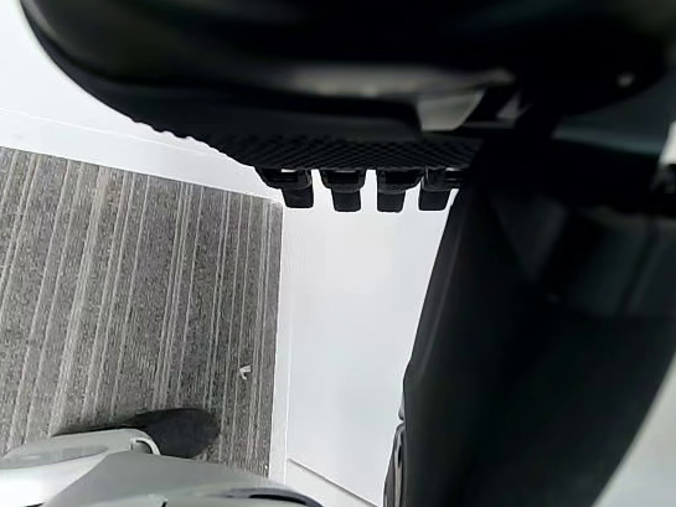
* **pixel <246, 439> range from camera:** 22.5 inches
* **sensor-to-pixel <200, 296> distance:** 24.2 inches
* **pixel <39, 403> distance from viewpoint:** 19.6 inches
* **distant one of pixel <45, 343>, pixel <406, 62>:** Pixel <45, 343>
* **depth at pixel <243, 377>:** 23.6 inches
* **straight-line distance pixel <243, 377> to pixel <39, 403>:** 10.2 inches
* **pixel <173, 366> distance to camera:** 22.3 inches
